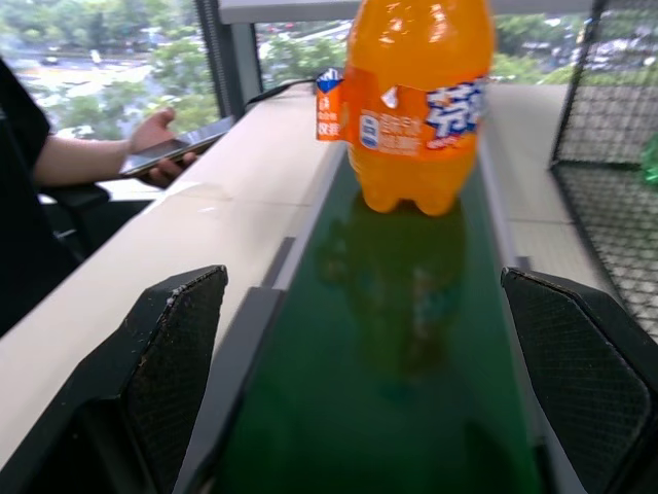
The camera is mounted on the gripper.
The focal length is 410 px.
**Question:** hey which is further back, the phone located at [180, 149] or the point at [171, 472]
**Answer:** The phone located at [180, 149]

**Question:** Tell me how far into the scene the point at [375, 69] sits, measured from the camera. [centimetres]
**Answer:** 18.3 centimetres

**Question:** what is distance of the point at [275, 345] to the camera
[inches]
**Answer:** 5.7 inches

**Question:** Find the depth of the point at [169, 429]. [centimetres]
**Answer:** 6.7 centimetres

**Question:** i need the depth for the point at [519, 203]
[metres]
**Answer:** 0.321 metres

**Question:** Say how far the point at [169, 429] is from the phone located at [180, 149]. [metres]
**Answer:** 0.529 metres

